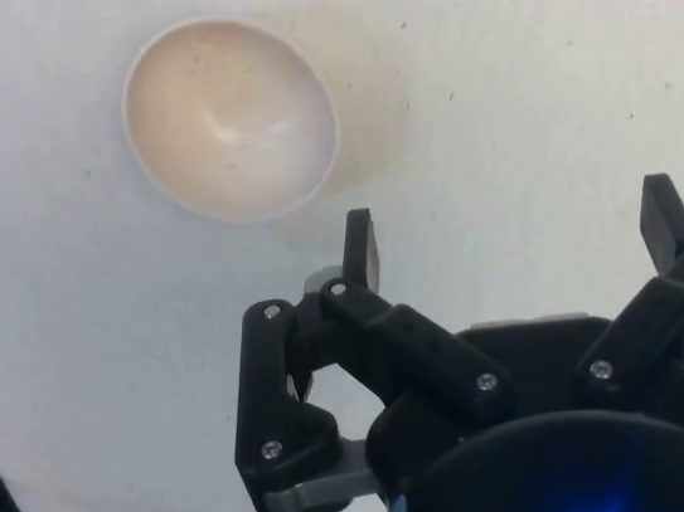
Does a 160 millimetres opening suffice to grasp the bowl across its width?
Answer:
Yes.
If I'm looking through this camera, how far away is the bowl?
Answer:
Around 483 millimetres.
